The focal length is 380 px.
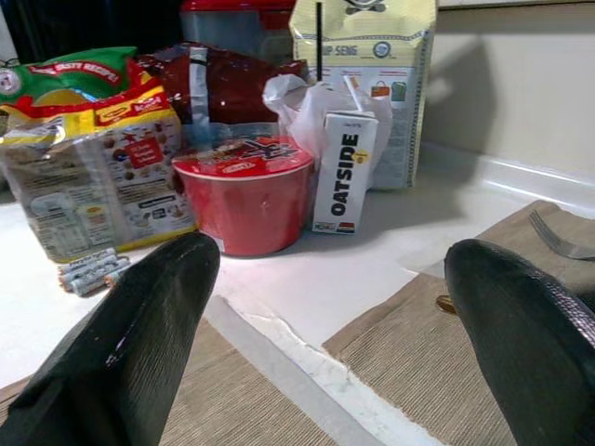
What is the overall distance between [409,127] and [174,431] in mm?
370

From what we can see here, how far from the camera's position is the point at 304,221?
14.51 inches

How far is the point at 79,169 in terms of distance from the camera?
1.016 feet

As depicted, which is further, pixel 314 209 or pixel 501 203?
pixel 501 203

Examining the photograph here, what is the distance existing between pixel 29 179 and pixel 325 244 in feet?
0.843

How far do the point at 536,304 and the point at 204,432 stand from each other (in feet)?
0.600

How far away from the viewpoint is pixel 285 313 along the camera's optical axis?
27.7 centimetres

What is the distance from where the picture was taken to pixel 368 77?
0.408 m

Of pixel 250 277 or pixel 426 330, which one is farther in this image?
pixel 250 277

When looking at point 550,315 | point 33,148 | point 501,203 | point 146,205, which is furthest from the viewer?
point 501,203

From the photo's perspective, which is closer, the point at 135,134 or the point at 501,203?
the point at 135,134

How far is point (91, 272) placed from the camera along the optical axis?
0.309 meters

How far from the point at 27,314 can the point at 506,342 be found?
0.321 metres

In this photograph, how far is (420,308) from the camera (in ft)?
0.910

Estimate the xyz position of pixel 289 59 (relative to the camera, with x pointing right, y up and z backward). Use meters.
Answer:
(-0.015, 0.199, -0.457)

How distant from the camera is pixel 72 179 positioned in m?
0.311

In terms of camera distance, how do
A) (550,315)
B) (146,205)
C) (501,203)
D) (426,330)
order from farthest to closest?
(501,203)
(146,205)
(426,330)
(550,315)

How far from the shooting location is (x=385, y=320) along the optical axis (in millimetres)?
267

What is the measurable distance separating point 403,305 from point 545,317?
223 millimetres

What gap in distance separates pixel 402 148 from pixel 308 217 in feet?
0.495

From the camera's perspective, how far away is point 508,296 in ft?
0.242

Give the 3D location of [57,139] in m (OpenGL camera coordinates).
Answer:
(-0.198, 0.066, -0.301)

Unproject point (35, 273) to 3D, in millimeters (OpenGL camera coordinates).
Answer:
(-231, -45, -323)
